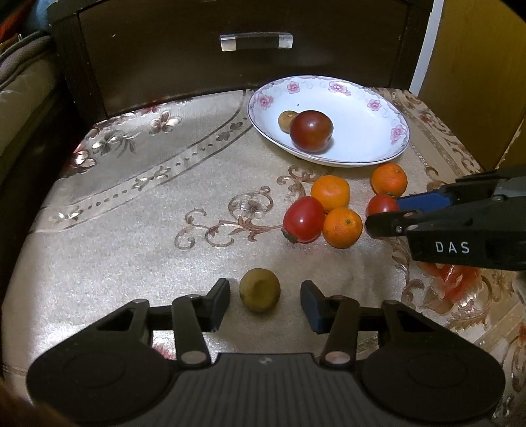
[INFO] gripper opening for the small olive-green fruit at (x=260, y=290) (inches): 1.0
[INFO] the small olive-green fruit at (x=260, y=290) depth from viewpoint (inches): 5.8
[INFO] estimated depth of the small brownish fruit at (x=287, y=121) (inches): 9.4
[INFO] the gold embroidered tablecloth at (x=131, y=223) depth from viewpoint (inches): 7.6
